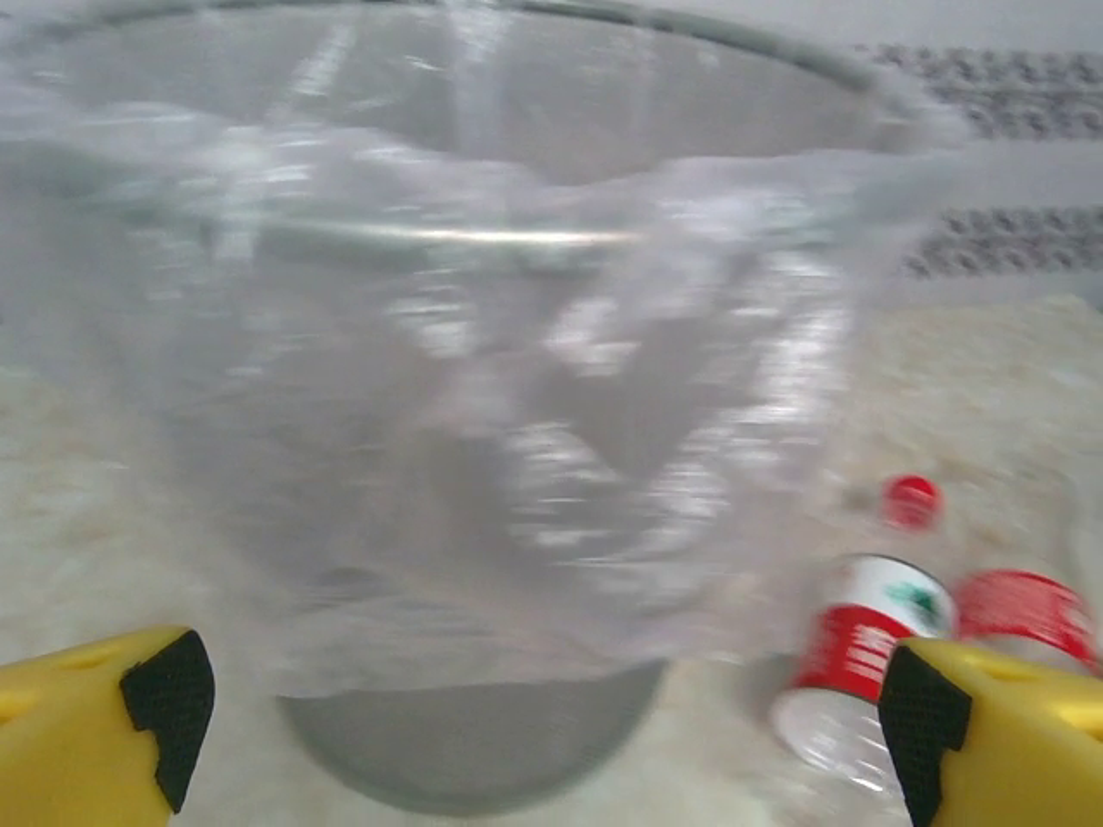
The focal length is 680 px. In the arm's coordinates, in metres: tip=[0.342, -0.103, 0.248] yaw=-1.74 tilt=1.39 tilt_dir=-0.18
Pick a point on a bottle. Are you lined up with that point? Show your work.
Bottle: pixel (879, 602)
Going straight down, the gripper lands: below the image
Offset right in the image ≈ 0.176 m
Offset up in the image ≈ 0.153 m
Image right, in the arm's axes = (cos(yaw), sin(yaw)) = (cos(-1.74), sin(-1.74)) = (-0.168, -0.986)
Image up, in the arm's axes = (-sin(yaw), cos(yaw)) = (0.986, -0.168)
Move = offset right × image right + offset up × image up = 0.176 × (-0.168, -0.986) + 0.153 × (0.986, -0.168) = (0.121, -0.199) m
New position = tip + move = (0.342, -0.103) + (0.121, -0.199) = (0.463, -0.302) m
Distance to move = √(0.121² + (-0.199)²) = 0.233 m
Lined up (within 0.02 m)? 0.233 ≥ 0.02, so no
